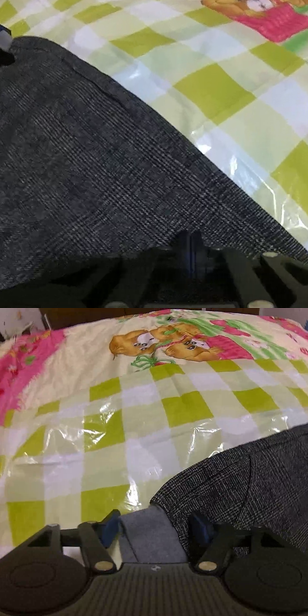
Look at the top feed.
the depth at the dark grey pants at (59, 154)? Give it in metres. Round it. 0.19 metres.
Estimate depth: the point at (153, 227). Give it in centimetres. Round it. 16 centimetres.
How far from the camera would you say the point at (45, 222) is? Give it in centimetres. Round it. 17 centimetres.
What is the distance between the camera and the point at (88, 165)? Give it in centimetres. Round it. 19 centimetres.
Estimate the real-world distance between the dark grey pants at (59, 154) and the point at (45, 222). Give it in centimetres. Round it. 6 centimetres.
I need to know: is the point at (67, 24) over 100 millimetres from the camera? Yes.
